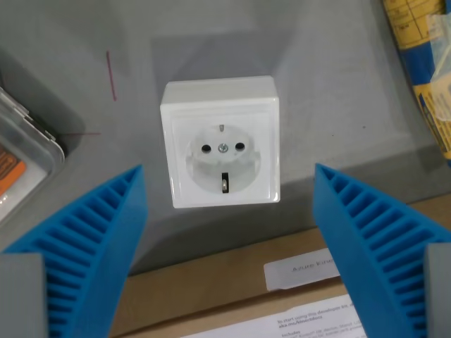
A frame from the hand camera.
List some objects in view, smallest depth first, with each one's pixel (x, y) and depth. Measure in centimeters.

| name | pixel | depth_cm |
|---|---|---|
| yellow blue bag | [419, 29] | 22.5 |
| white power socket | [221, 136] | 23.4 |
| clear plastic case | [30, 155] | 25.3 |
| brown cardboard box | [224, 289] | 26.9 |

